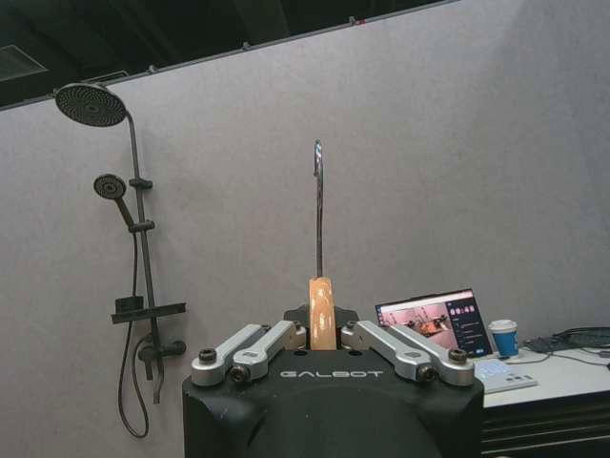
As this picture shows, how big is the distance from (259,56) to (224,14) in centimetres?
297.5

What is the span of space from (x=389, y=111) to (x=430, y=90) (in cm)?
19.2

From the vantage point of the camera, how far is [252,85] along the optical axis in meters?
1.667

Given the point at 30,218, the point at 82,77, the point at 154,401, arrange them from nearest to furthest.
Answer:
the point at 154,401, the point at 30,218, the point at 82,77

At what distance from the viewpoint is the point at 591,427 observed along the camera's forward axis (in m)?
0.984

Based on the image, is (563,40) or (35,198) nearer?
(563,40)

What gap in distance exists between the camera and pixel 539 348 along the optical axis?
1.283 metres

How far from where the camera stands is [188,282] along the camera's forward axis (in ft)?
5.241

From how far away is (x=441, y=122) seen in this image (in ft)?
5.067

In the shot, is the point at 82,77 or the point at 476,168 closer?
the point at 476,168

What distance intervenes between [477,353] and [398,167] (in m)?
0.761

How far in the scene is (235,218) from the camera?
5.264ft

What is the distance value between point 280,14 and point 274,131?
2.712 meters

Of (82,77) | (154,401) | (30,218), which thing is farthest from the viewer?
(82,77)

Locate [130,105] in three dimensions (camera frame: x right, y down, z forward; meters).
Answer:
(-0.794, -0.586, 1.731)

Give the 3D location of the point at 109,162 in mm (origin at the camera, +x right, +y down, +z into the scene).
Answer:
(-880, -315, 1709)

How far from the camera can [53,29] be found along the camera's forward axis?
346.1cm

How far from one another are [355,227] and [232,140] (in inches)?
25.97

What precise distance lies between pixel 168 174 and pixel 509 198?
144.0cm

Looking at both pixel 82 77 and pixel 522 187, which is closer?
pixel 522 187

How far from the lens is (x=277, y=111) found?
1638 millimetres

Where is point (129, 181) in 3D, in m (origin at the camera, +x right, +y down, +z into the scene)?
(-0.719, -0.207, 1.561)

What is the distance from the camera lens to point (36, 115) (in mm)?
1783
